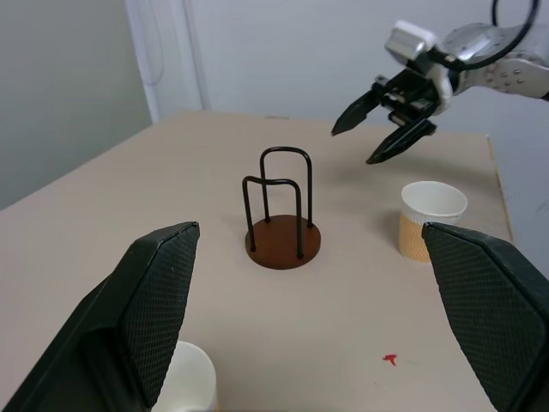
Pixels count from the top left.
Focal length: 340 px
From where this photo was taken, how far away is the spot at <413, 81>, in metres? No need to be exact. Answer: 0.38 metres
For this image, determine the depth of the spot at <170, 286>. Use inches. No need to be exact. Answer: 3 inches
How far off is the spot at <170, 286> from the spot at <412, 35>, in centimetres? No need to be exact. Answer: 35 centimetres
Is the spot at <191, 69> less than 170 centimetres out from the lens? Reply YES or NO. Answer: YES
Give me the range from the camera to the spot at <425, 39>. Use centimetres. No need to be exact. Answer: 33 centimetres
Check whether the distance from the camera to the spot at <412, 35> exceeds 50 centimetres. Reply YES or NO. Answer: NO
